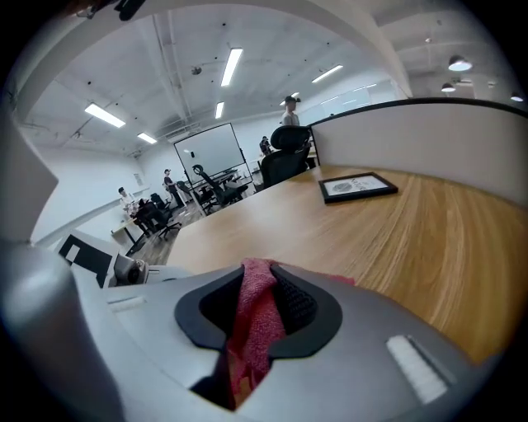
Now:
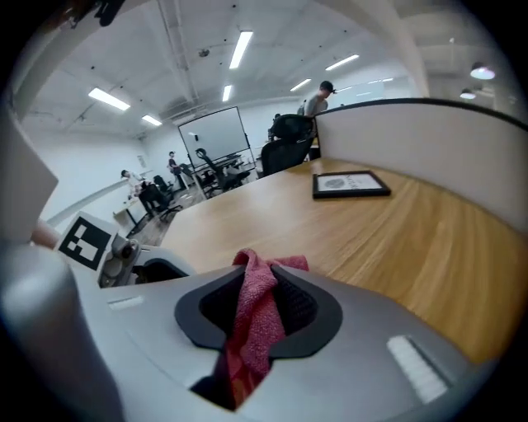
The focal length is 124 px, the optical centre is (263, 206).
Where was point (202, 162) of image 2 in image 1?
[199, 178]
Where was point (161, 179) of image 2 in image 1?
[158, 197]
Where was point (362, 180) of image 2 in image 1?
[368, 181]
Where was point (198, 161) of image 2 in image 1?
[195, 177]
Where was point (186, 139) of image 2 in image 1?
[182, 156]
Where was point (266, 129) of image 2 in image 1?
[258, 144]
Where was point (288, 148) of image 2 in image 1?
[285, 159]
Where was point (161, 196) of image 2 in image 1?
[159, 214]
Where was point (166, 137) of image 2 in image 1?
[161, 154]
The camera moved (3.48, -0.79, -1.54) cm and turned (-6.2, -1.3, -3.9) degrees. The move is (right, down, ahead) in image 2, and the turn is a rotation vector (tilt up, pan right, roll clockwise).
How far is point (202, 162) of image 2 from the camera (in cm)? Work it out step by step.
In image 1: (199, 178)
Lens distortion: small
Without the rotation = (199, 178) rotated by (6.2, 1.3, 3.9) degrees = (203, 160)
Shift in y = 160 - 162 = -2 px, too small to triangulate
Depth ~ 233.5 cm
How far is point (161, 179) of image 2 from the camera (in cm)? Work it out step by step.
In image 1: (158, 197)
Lens distortion: too large to triangulate
Depth ~ 471.6 cm
